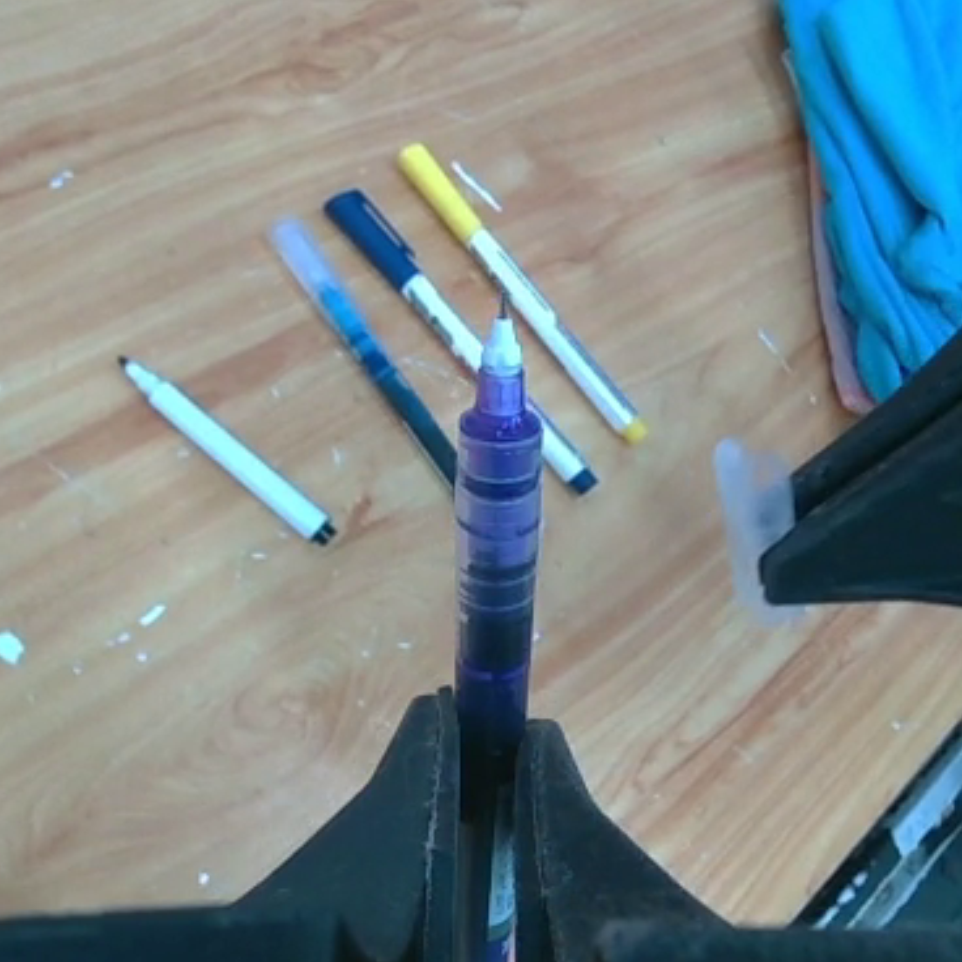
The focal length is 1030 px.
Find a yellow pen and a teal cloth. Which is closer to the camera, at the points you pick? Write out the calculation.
Yellow pen: pixel (419, 165), depth: about 38.6 cm
Teal cloth: pixel (960, 118), depth: about 49.7 cm
Compare the depths: 38.6 < 49.7
Answer: yellow pen
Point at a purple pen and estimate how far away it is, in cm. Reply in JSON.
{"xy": [500, 427], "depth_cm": 10.9}
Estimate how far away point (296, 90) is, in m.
0.385
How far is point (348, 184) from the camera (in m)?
0.381
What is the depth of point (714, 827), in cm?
36.2
